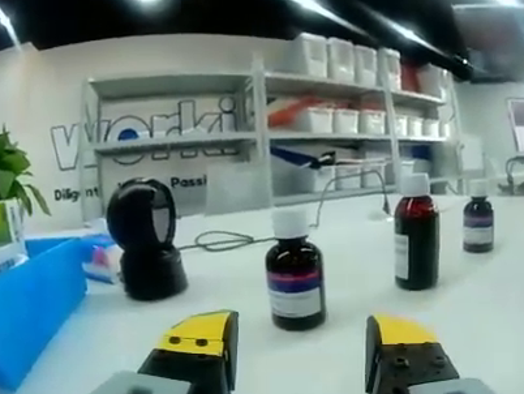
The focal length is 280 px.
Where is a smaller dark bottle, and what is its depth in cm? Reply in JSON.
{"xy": [292, 260], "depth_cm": 20.0}
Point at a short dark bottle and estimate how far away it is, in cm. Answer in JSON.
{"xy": [477, 214], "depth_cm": 30.9}
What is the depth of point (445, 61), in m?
2.437
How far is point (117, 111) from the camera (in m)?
1.415
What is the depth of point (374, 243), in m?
0.438
